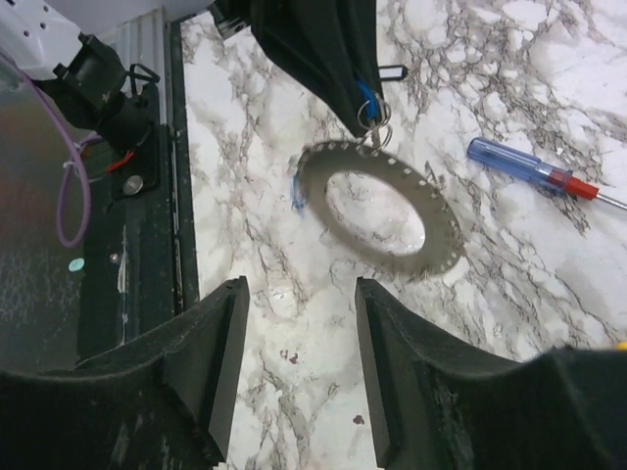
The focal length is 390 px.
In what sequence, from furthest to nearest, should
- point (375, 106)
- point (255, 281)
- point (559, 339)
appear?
point (255, 281) → point (559, 339) → point (375, 106)

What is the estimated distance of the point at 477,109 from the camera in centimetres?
42.0

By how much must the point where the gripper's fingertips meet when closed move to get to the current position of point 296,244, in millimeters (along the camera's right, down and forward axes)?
(-16, -13, 263)

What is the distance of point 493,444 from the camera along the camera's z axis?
0.144 ft

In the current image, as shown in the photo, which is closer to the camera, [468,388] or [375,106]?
[468,388]

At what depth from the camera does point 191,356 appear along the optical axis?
0.086 m

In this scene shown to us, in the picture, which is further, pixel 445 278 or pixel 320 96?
pixel 445 278

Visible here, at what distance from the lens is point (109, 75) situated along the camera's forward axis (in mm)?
442

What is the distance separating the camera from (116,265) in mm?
464

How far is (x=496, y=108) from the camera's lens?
41.4 centimetres

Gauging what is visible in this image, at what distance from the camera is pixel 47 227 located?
0.523m

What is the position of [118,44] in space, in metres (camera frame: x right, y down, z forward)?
(-0.347, -0.338, 0.664)

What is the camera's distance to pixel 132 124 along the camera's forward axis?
1.659 feet

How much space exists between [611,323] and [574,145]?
6.88 inches

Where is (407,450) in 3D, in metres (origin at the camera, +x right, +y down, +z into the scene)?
(0.018, 0.041, 0.074)

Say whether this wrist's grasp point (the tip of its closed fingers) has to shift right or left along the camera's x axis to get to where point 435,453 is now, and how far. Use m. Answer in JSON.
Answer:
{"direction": "right", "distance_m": 0.026}

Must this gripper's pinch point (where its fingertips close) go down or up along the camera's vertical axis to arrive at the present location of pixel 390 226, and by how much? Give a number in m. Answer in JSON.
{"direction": "up", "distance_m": 0.031}

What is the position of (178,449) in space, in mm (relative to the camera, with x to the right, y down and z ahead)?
(-28, 43, 78)

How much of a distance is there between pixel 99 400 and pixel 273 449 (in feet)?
1.080

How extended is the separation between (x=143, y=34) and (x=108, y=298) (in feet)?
1.558

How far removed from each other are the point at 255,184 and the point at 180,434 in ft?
1.305

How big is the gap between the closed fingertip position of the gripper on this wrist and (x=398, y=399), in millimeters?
74

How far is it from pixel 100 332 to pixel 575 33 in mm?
632

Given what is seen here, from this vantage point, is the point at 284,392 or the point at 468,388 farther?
the point at 284,392

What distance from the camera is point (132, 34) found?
0.663 metres

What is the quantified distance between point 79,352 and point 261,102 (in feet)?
1.231

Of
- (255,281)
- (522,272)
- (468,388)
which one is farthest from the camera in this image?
(255,281)
